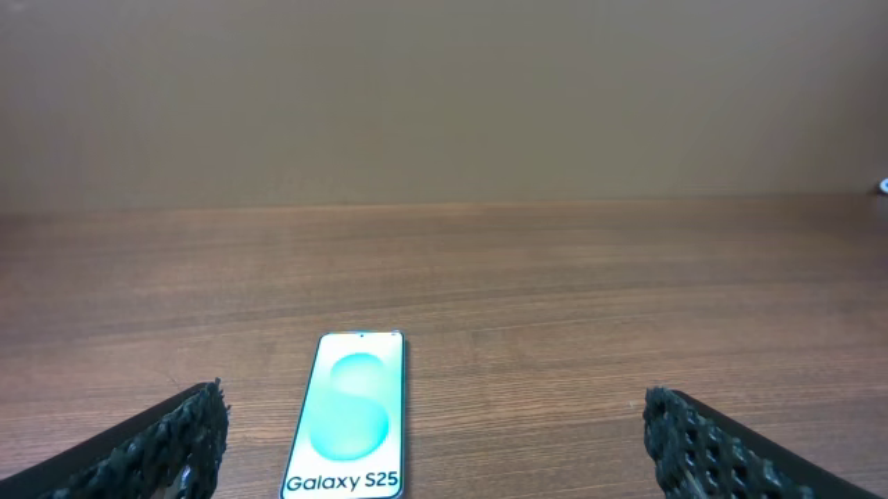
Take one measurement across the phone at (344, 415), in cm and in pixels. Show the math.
True size ≈ 6.9 cm
Edges: (300, 415), (403, 415)
Size in the image = 403 − 300 = 103 px
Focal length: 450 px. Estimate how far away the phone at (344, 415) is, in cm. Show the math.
Depth = focal length × true size ÷ size in the image = 450 × 6.9 ÷ 103 = 30.1 cm
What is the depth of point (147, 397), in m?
0.316
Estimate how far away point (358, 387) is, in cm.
32.3
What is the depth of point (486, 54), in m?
0.543
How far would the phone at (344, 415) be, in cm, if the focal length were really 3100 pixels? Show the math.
Depth = focal length × true size ÷ size in the image = 3100 × 6.9 ÷ 103 = 207.7 cm
